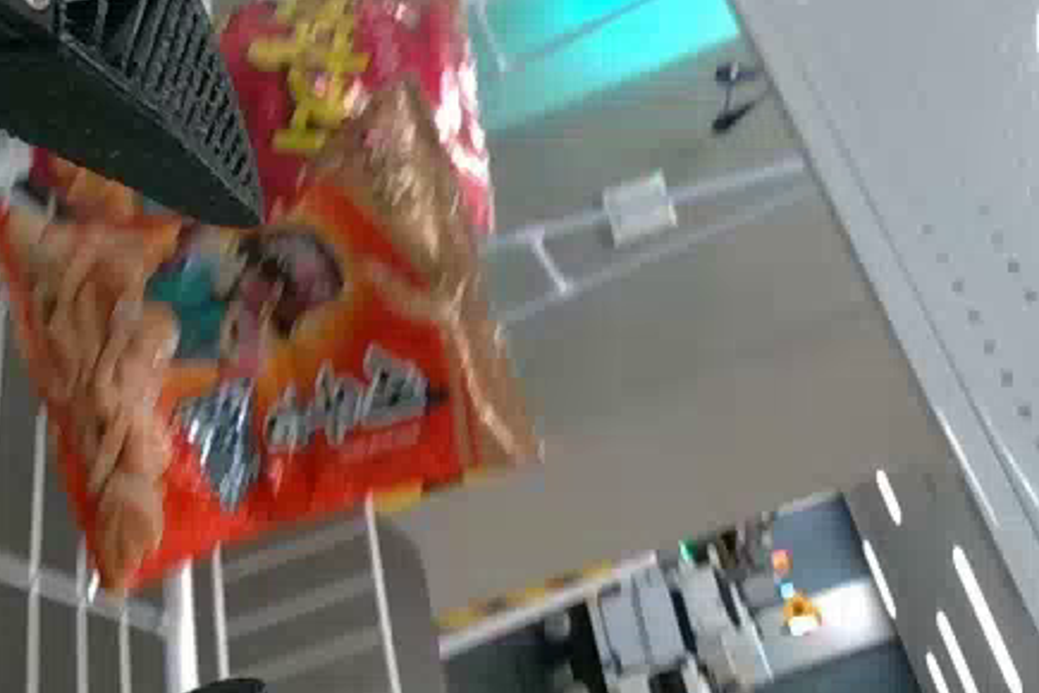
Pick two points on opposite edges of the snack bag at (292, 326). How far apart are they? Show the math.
Actual span ≈ 18.5 cm
Opposite edges: (46, 400), (478, 271)
Apparent span = √((478 - 46)² + (400 - 271)²) = 451 px
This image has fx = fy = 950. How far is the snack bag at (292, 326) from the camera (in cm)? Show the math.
Depth = focal length · actual span / apparent span = 950 · 18.5 / 451 = 39.0 cm
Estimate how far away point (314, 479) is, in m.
0.398
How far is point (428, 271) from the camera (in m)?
0.375
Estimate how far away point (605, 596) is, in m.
4.358
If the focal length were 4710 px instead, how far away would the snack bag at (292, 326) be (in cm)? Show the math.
Depth = focal length · actual span / apparent span = 4710 · 18.5 / 451 = 193.2 cm
